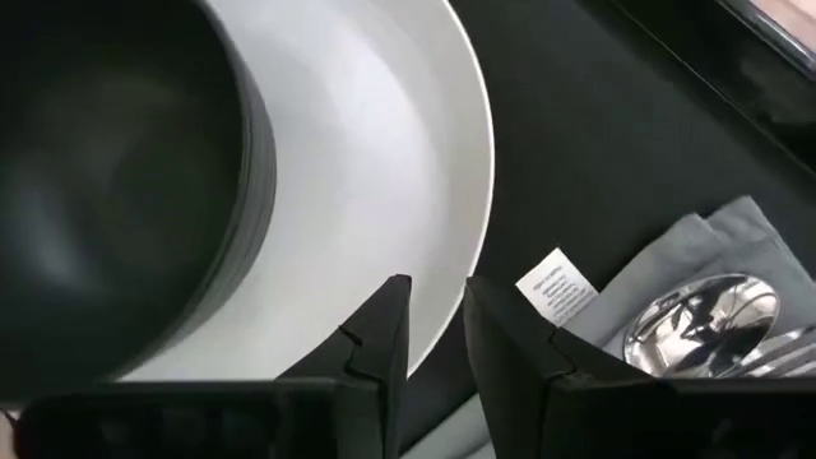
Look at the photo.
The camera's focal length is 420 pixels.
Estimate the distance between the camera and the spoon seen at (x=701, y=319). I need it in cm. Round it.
17
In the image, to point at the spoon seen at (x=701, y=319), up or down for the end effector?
down
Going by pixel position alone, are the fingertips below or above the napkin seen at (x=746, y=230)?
below
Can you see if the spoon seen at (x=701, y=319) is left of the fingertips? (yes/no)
no
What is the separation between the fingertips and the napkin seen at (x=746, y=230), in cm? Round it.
15
